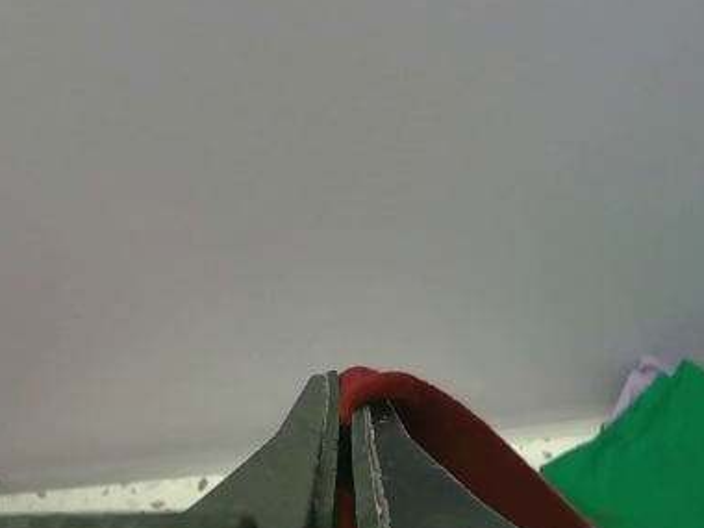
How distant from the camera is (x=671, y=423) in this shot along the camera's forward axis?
68.3cm

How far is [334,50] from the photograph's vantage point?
60.8 cm

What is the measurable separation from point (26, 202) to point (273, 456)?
719 mm

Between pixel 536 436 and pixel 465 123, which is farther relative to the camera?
pixel 536 436

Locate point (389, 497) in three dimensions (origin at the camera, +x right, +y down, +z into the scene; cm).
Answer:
(0.4, 2.6, 8.1)

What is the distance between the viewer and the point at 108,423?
938 mm

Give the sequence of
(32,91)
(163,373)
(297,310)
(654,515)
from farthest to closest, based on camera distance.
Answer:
(163,373), (297,310), (32,91), (654,515)

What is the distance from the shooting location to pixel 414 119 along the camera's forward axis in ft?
2.09

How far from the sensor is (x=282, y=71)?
62.3 cm

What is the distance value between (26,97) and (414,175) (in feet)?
1.17

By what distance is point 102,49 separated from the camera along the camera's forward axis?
62.8cm

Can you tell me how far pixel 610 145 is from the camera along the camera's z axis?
2.072ft

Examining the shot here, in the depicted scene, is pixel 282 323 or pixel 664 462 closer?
pixel 664 462

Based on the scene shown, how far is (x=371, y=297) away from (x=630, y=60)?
33.2cm

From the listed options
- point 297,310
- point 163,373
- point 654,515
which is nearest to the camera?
point 654,515

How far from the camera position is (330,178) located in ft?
2.23

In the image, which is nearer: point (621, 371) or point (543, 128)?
point (543, 128)

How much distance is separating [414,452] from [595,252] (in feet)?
2.11

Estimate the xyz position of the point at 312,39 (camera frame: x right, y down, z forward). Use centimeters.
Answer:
(-3.3, -18.3, 60.5)

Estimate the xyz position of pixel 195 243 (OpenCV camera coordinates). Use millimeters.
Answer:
(-159, -20, 743)

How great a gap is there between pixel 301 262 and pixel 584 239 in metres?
0.28

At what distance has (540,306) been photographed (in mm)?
745

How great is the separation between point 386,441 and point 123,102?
2.022ft
